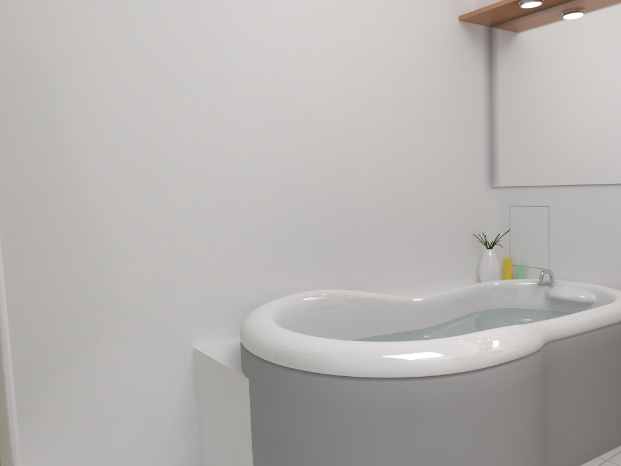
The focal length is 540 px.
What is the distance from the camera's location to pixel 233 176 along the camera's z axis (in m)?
2.14

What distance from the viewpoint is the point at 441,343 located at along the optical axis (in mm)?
1464

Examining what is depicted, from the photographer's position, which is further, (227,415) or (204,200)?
(204,200)

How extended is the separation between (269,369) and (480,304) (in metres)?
1.45

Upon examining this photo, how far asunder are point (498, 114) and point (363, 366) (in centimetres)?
207

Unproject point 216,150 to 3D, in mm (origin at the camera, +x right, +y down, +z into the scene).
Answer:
(-365, -322, 2092)

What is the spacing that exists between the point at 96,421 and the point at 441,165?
1.99 m

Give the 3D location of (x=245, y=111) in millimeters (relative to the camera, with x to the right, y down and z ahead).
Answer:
(-261, -487, 2153)

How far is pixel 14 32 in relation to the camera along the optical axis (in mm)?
1685

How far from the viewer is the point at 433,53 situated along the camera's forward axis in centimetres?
274

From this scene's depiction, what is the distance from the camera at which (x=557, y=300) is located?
2.65 meters

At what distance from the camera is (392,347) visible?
1.45 meters

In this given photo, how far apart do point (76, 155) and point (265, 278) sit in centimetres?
87

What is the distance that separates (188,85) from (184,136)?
19 cm

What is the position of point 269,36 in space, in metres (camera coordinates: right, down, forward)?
(-0.17, -0.80, 2.20)

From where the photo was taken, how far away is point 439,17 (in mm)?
2754

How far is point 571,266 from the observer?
2.72 meters

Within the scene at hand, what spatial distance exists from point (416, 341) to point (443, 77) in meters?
1.76

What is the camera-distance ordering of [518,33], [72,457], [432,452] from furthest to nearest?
1. [518,33]
2. [72,457]
3. [432,452]

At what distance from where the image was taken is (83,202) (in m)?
1.82

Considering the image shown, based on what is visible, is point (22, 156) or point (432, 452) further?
point (22, 156)

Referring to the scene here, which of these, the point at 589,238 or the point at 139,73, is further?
the point at 589,238

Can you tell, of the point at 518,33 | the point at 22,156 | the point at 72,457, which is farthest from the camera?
the point at 518,33
